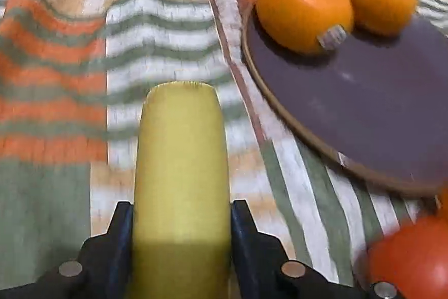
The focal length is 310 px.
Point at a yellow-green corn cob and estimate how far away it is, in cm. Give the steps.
Location: (179, 188)
Edge pixels: (133, 216), (230, 219)
Size in the image = √((230 − 133)² + (219 − 216)²) = 97 px
True size ≈ 3.3 cm
Distance = focal length × true size ÷ size in the image = 310 × 3.3 ÷ 97 = 10.5 cm
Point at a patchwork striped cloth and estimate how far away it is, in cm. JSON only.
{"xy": [20, 66], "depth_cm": 16.1}
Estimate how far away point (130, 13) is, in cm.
18.6
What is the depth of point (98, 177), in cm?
13.5
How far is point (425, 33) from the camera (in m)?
0.20
